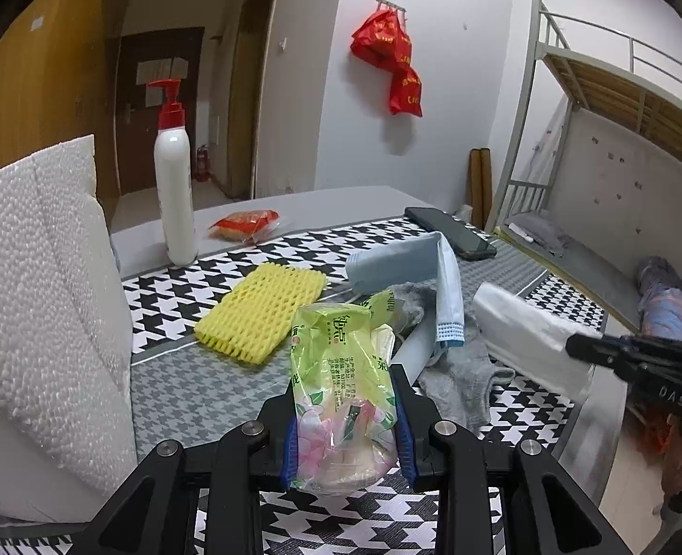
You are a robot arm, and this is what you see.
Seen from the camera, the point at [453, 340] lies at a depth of 18.2 centimetres.
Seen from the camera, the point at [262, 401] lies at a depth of 16.8 centimetres.
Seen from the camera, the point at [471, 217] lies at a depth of 211.3 centimetres.
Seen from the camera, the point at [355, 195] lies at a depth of 54.6 centimetres.
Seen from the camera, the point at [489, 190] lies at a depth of 209.5 centimetres.
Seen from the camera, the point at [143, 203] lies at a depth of 249.5 centimetres.
